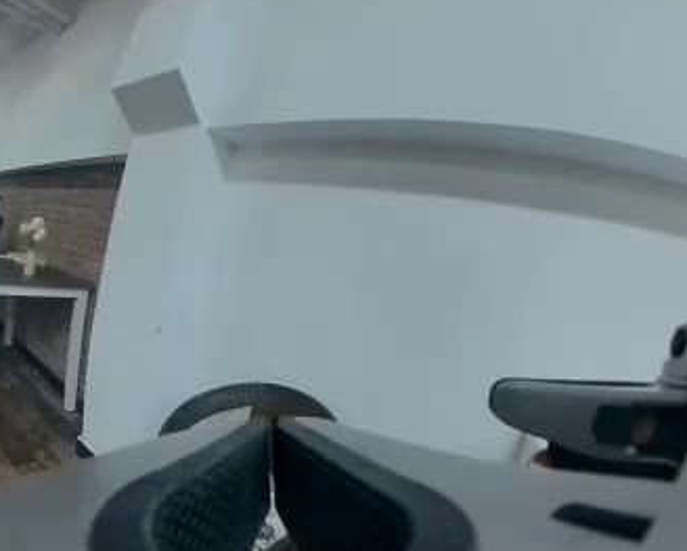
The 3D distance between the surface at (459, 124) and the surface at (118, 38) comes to 2.001 metres.
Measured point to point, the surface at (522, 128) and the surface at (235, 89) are 0.886 metres apart.
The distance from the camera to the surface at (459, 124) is 0.759 metres.
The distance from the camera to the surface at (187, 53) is 0.808 metres.
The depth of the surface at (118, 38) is 1.299 metres.
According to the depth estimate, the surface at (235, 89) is 0.944 metres from the camera.
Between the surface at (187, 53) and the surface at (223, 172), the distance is 0.446 metres.
